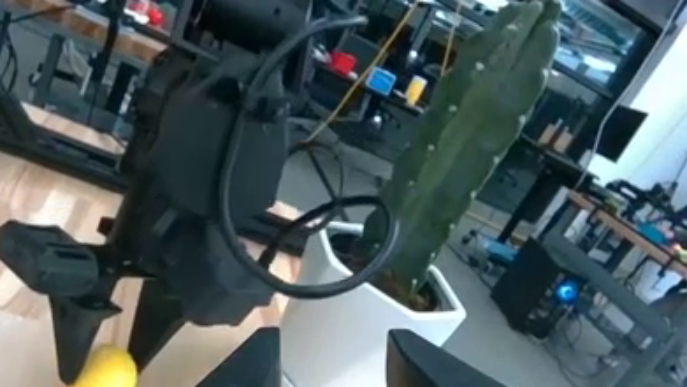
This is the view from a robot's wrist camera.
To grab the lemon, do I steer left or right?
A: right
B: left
B

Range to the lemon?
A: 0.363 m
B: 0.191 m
A

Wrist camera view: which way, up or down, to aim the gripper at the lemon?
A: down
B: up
A

